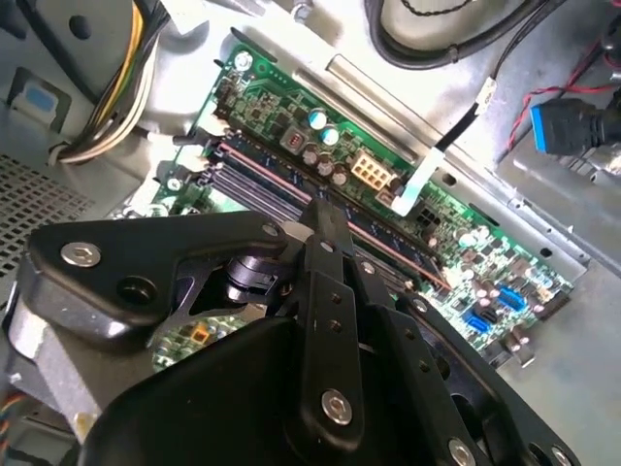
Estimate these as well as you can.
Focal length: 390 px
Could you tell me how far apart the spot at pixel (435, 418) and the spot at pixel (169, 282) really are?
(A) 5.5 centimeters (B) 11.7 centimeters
(A)
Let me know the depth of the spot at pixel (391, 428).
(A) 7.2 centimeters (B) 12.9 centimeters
(A)
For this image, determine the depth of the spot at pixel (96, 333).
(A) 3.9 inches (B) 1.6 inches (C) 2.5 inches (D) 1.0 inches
(C)
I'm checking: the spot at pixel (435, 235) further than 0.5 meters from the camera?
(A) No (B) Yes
(A)
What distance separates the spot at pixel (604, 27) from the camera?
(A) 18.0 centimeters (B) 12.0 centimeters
(A)
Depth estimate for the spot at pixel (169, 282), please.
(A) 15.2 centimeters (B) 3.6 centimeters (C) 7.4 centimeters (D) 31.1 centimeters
(C)
